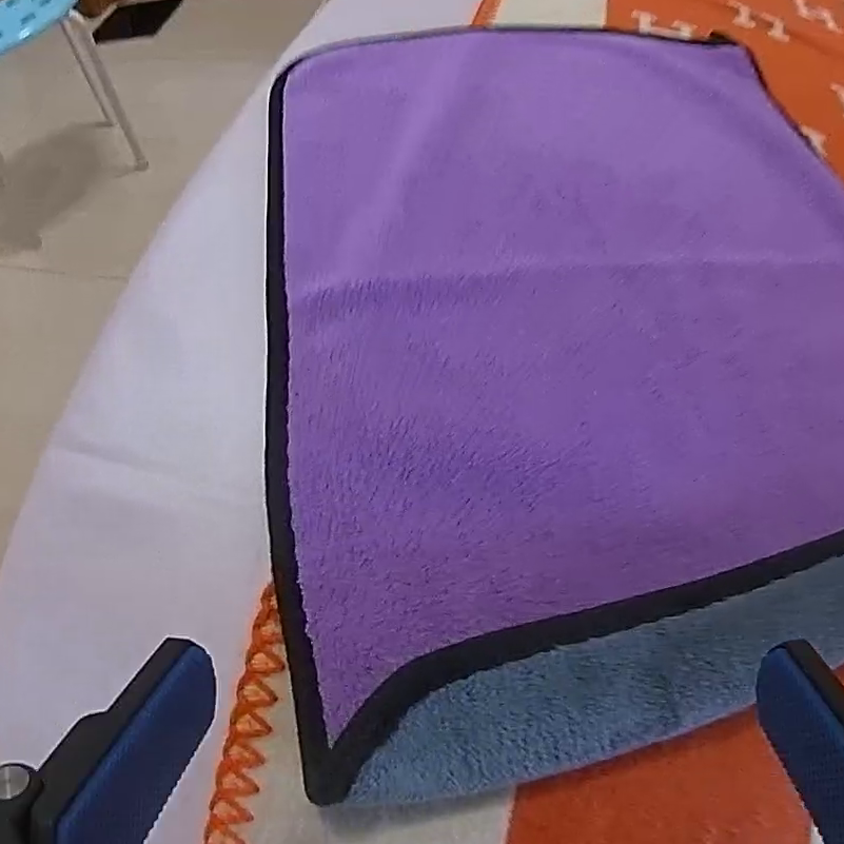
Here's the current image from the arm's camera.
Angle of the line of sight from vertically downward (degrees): 27
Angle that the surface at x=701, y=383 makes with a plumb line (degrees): 88
